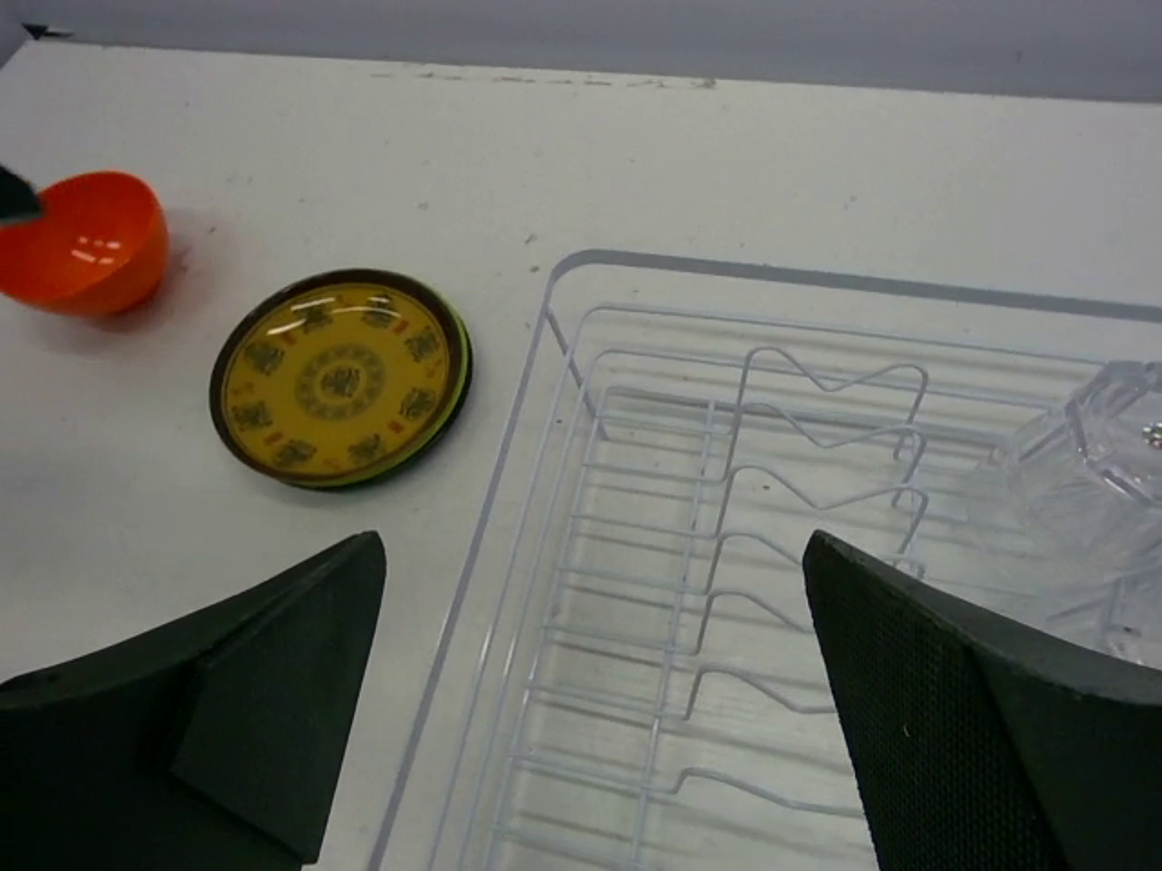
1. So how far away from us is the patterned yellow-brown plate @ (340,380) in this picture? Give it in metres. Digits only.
0.43
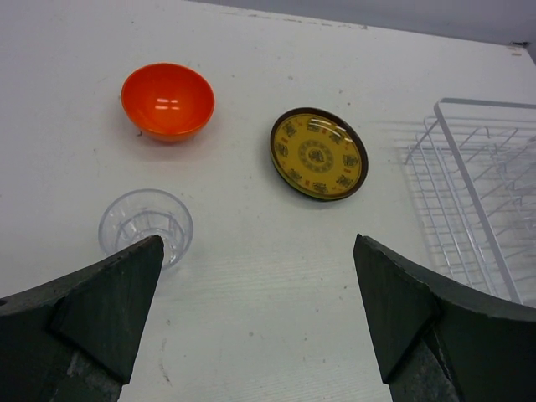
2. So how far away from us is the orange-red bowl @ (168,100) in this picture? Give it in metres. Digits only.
0.44
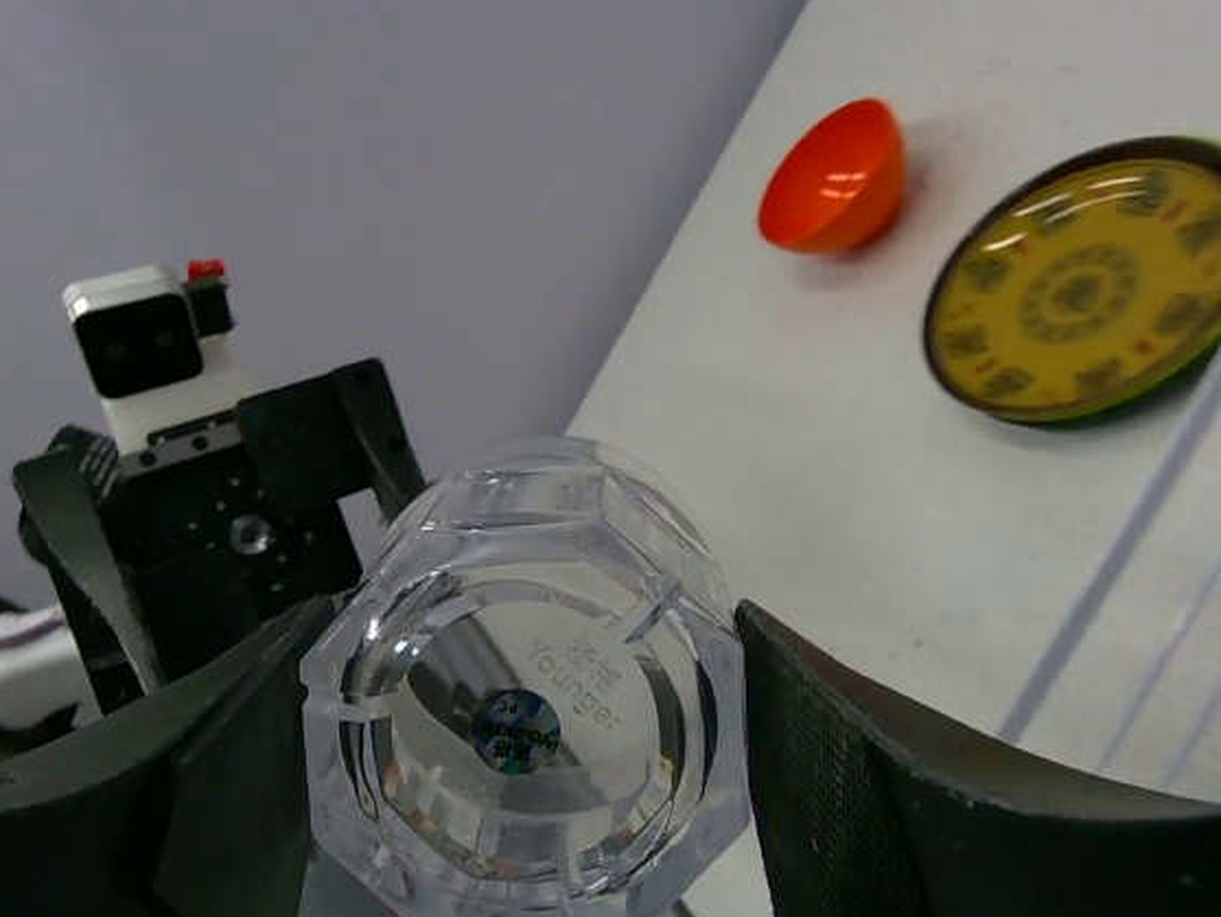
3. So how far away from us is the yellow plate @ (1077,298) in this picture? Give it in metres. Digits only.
0.41
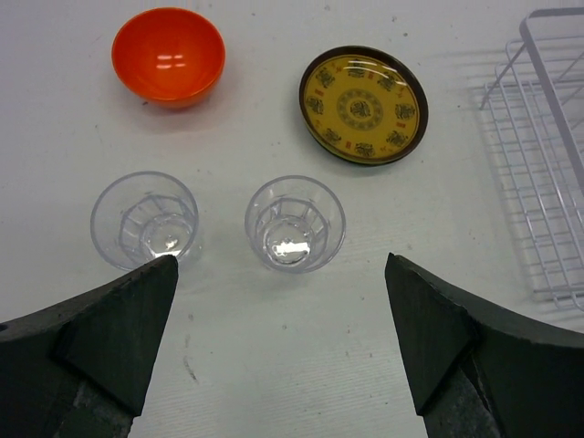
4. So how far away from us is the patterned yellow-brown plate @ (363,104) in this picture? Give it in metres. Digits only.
0.41
